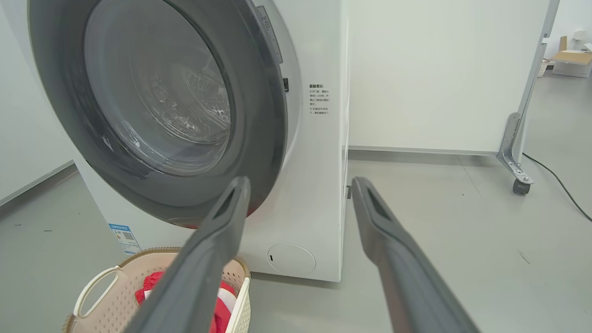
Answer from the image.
**The spot at pixel <42, 191> is how far from the camera?
A. 105.3 cm
B. 228.1 cm**
A. 105.3 cm

**The spot at pixel <581, 194> is how far from the camera?
A. 172.4 cm
B. 740.7 cm
C. 357.4 cm
D. 83.2 cm**
D. 83.2 cm

**The spot at pixel <552, 89> is how far from the camera?
A. 108.9 cm
B. 195.0 cm
C. 349.3 cm**
B. 195.0 cm

**The spot at pixel <219, 48> is how far from the camera?
A. 15.1 cm
B. 3.3 cm
C. 32.1 cm
D. 7.1 cm**
C. 32.1 cm

